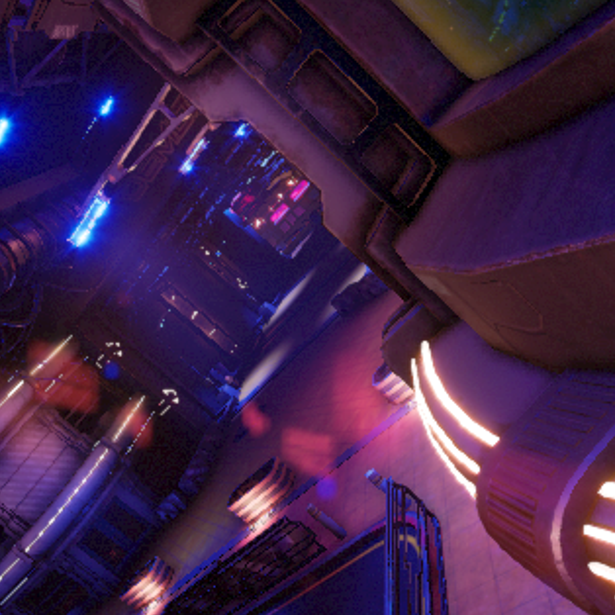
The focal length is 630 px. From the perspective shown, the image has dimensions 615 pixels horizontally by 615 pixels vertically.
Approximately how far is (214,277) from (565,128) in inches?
1780

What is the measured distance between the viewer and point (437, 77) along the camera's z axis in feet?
11.6

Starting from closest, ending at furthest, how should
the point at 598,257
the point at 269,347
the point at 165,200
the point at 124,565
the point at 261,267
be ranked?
the point at 598,257, the point at 124,565, the point at 165,200, the point at 269,347, the point at 261,267

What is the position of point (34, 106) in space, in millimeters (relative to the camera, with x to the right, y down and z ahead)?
(-11667, -8311, 26824)

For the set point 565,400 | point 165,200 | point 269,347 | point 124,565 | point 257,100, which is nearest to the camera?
point 565,400

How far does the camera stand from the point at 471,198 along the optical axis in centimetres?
302

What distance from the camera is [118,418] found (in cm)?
2848

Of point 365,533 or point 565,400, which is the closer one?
point 565,400

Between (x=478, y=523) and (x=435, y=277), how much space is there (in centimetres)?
857

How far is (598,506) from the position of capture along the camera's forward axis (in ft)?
7.01

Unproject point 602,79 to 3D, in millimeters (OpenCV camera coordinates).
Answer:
(883, -673, 2300)

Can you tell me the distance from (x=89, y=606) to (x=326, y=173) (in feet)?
91.9

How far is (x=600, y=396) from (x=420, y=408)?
1.69 meters

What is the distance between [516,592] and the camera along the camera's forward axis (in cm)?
872

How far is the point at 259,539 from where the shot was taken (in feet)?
44.9

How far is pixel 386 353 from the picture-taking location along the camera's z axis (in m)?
4.45

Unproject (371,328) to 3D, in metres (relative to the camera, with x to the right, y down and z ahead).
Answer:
(2.16, 0.94, 23.97)

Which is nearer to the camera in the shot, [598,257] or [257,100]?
[598,257]

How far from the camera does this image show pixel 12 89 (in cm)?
1920

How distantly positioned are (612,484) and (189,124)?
25.8 meters

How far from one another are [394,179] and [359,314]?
22492 millimetres

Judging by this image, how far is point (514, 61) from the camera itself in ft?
9.44

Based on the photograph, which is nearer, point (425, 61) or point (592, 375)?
point (592, 375)
